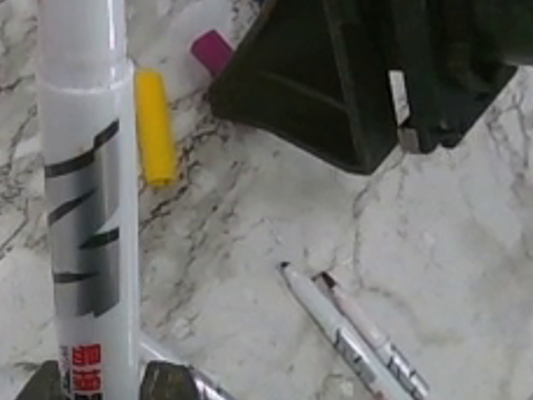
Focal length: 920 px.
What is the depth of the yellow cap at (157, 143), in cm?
34.0
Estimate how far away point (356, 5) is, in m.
0.25
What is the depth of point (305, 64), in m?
0.30
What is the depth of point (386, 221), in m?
0.38
